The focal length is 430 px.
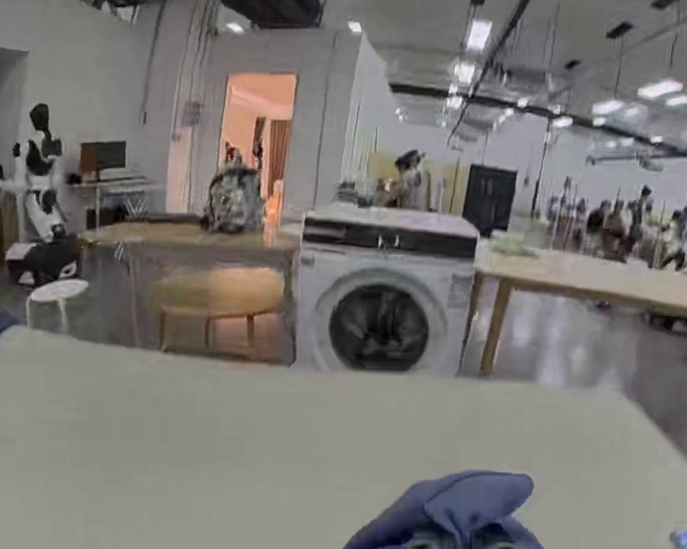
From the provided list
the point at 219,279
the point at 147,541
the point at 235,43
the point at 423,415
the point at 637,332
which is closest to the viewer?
the point at 147,541

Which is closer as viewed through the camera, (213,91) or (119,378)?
(119,378)

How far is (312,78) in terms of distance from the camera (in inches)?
237.08

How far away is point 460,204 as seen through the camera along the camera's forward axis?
25.556 feet

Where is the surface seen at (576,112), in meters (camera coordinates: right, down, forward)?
(4.507, -3.520, 7.489)

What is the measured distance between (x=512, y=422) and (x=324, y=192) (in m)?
5.85

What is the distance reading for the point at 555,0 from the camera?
6.70 metres

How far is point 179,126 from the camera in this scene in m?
5.89

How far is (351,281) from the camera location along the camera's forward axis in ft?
4.66

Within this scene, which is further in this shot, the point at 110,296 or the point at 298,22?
the point at 298,22

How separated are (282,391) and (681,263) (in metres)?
4.18

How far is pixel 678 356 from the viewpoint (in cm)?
260.2

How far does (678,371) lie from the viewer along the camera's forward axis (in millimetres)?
2319

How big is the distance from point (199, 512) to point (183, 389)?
1.199ft

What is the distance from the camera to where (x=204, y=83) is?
6229 millimetres

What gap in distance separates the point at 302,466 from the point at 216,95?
6734mm

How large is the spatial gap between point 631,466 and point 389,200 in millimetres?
6197

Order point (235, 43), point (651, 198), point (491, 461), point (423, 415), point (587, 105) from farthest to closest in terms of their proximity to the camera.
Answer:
point (587, 105)
point (235, 43)
point (651, 198)
point (423, 415)
point (491, 461)

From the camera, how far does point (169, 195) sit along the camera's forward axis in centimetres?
598.2

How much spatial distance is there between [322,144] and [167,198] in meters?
2.36

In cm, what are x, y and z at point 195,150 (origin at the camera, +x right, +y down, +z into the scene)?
(-238.4, -194.4, 644.8)

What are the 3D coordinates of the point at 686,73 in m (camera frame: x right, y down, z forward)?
(5.729, -4.005, 5.420)

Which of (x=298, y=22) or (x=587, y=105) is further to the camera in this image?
(x=587, y=105)
